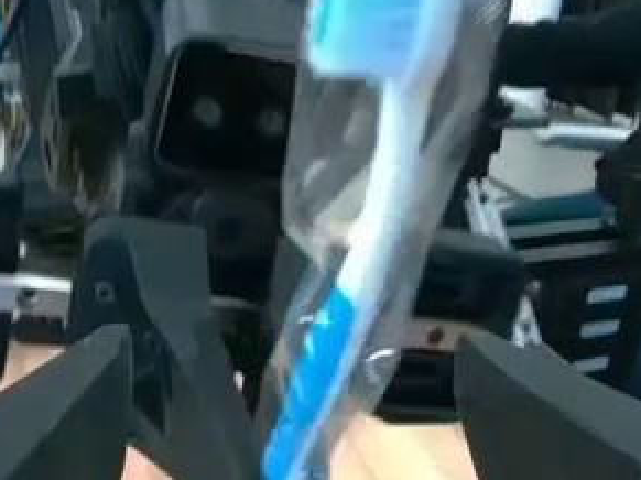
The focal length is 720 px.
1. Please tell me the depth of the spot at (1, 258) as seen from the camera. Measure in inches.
From where the picture was taken, the spot at (1, 258) is about 7.4 in away.
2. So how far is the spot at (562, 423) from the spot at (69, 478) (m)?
The vector from the spot at (562, 423) to the spot at (69, 478) has a length of 0.054 m.
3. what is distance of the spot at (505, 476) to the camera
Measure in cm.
Seen from the camera, the spot at (505, 476) lies at a depth of 9.5 cm.
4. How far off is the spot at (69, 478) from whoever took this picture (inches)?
The distance from the camera to the spot at (69, 478) is 3.0 in.
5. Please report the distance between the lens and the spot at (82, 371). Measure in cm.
From the viewpoint of this photo, the spot at (82, 371) is 8.7 cm away.
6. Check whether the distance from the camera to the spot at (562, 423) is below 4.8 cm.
No
